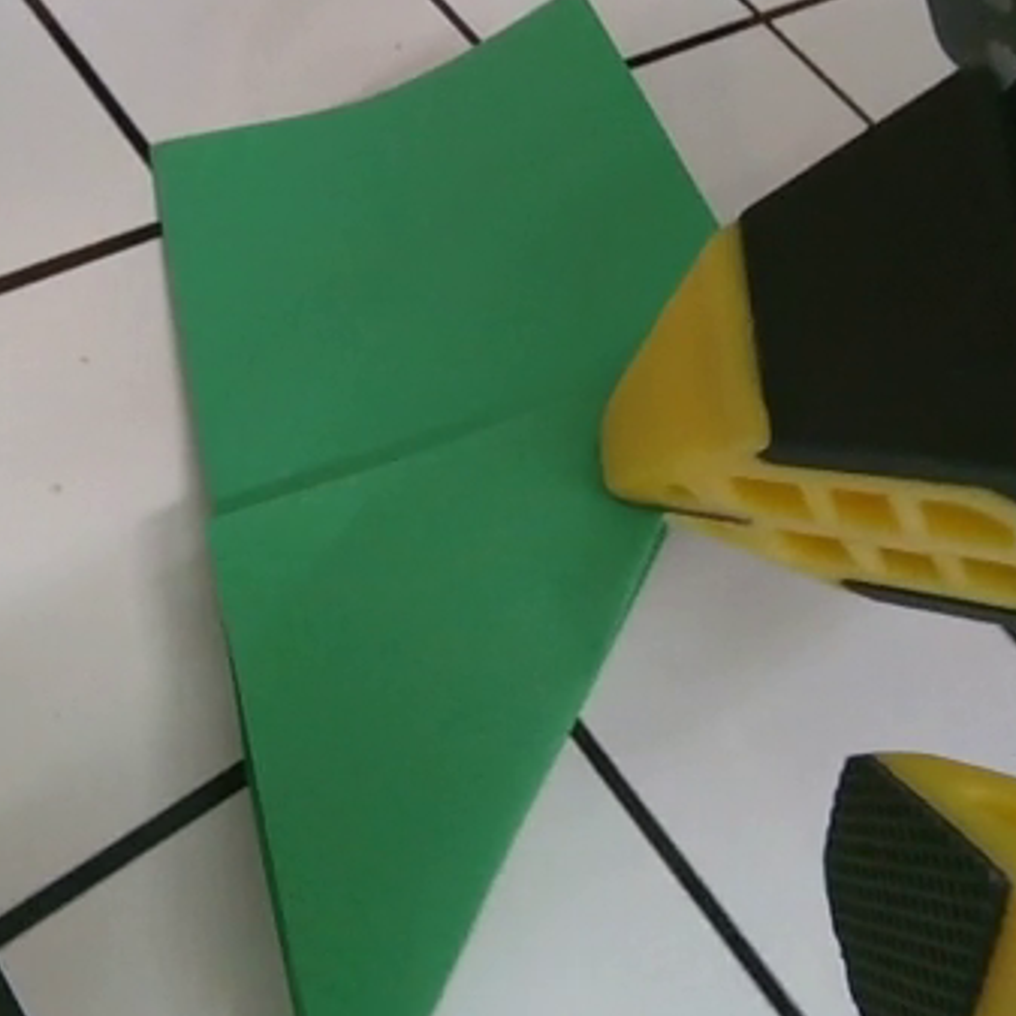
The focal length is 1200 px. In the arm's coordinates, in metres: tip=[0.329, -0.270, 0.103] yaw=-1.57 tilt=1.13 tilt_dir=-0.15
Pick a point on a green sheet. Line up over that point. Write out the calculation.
Green sheet: at (417, 275)
Going straight down, the gripper lands at: (174, 1007)
Error right in the picture ≈ 0.036 m
Error up in the picture ≈ 0.136 m
Picture right, in the arm's axes = (cos(yaw), sin(yaw)) = (cos(-1.57), sin(-1.57)) = (0.001, -1.000)
Picture up, in the arm's axes = (-sin(yaw), cos(yaw)) = (1.000, 0.001)
Move = error right × picture right + error up × picture up = 0.036 × (0.001, -1.000) + 0.136 × (1.000, 0.001) = (0.136, -0.036) m
Goal = tip + move = (0.329, -0.270) + (0.136, -0.036) = (0.465, -0.306) m
Length of the move = √(0.136² + (-0.036)²) = 0.141 m
Lined up already (within 0.02 m)? 0.141 ≥ 0.02, so no
